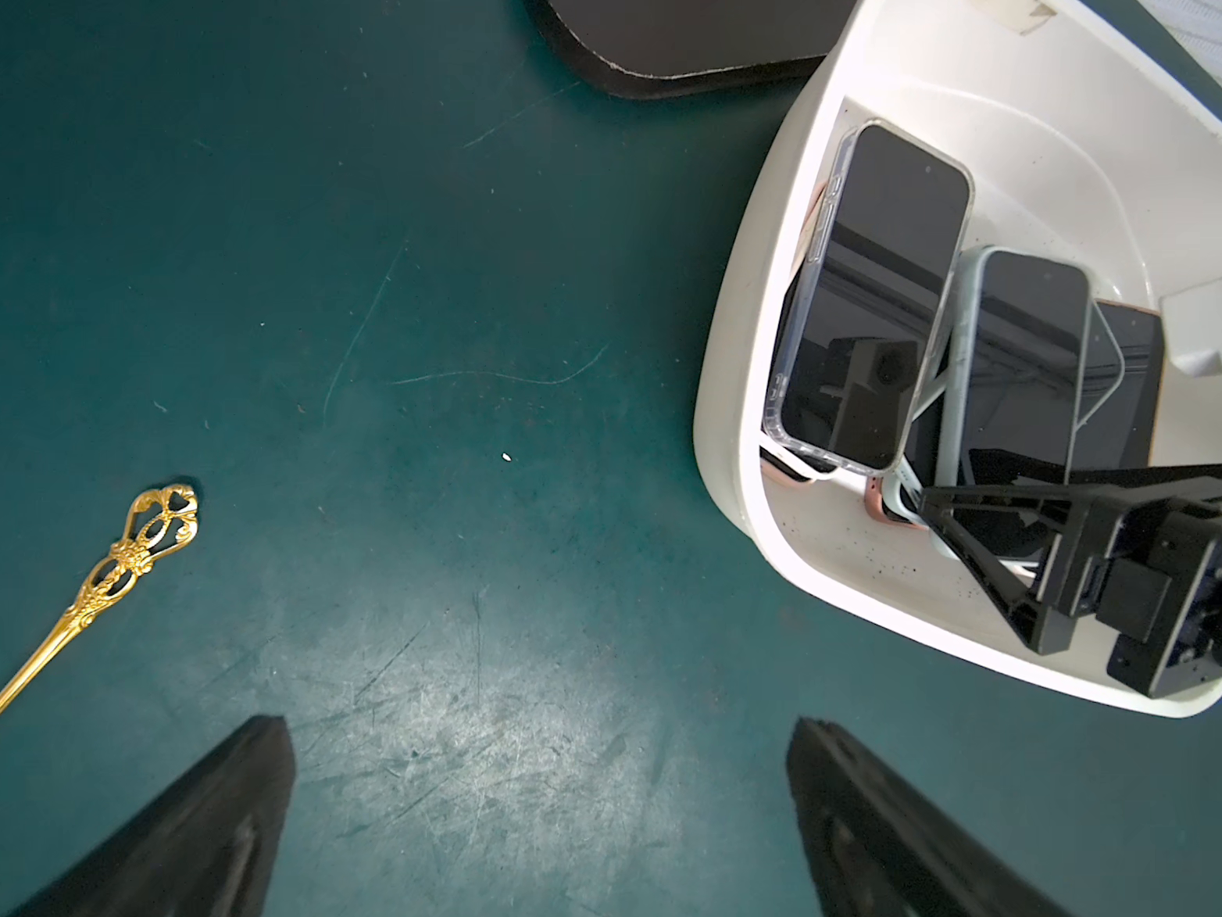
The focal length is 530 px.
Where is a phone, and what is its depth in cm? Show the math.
Location: (865, 298)
Edge pixels: (819, 461), (909, 139)
Span in pixels = √((909 − 819)² + (461 − 139)²) = 334 px
True span ≈ 15.8 cm
Depth = focal length × true span ÷ span in pixels = 530 × 15.8 ÷ 334 = 25.1 cm
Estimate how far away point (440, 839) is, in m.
0.256
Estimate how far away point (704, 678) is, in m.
0.289
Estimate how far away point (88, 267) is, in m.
0.213
